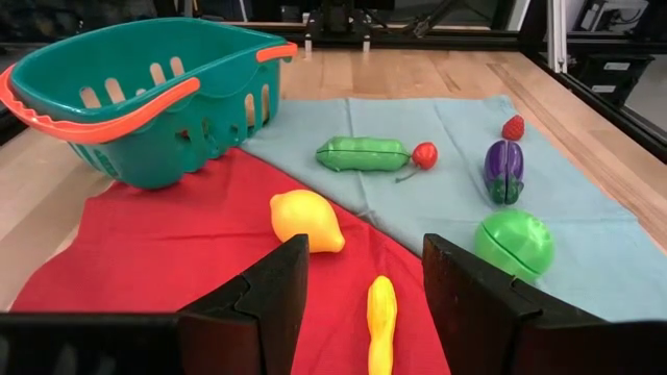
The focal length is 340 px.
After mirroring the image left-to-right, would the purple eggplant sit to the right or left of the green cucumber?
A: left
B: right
A
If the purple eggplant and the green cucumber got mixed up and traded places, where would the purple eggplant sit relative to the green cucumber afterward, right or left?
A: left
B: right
A
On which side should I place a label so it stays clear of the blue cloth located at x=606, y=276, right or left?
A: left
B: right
A
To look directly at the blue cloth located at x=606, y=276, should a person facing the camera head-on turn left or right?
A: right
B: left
B
